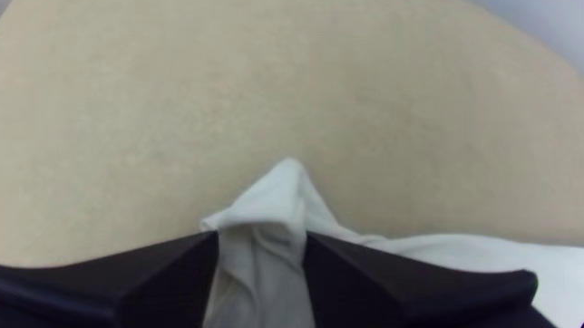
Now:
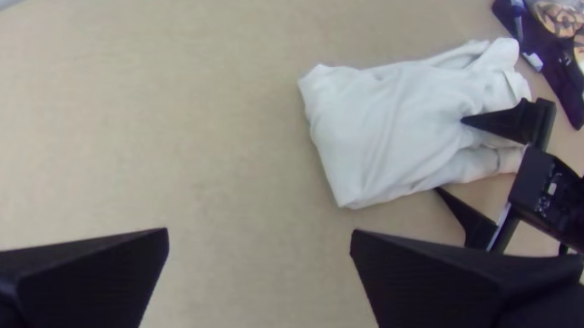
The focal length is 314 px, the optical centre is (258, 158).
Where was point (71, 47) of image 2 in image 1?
[395, 86]
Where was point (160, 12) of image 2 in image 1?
[515, 104]
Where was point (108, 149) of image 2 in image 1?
out of view
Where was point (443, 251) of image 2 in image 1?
on the gripper
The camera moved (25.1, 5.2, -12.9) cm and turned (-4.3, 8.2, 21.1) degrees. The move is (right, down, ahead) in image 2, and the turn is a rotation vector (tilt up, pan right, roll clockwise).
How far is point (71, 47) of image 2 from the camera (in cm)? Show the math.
Same point in image 1: (395, 86)
Lens distortion: too large to triangulate
Estimated depth ≈ 30.1 cm
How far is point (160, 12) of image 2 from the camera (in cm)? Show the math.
Same point in image 1: (515, 104)
Lens distortion: too large to triangulate
Estimated depth ≈ 32.2 cm
